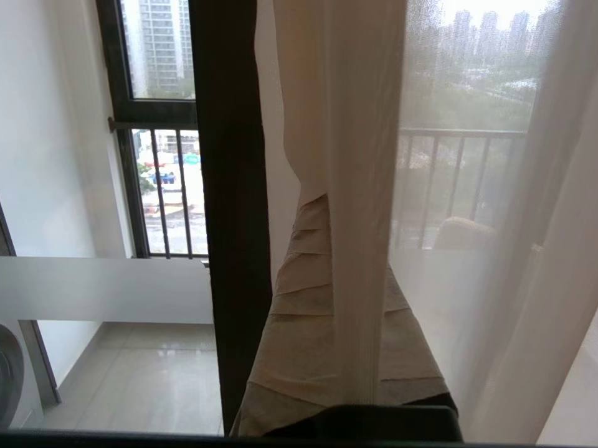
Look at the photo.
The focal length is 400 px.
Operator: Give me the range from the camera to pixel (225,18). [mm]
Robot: Estimated at 312 mm.
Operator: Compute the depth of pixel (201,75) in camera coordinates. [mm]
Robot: 334 mm or so.
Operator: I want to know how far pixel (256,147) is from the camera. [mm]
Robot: That's 344 mm.
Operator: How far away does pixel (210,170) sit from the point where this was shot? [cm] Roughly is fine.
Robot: Close to 36 cm.
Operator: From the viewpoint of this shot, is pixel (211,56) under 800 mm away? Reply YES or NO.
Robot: YES
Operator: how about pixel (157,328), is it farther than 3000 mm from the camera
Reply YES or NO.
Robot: NO
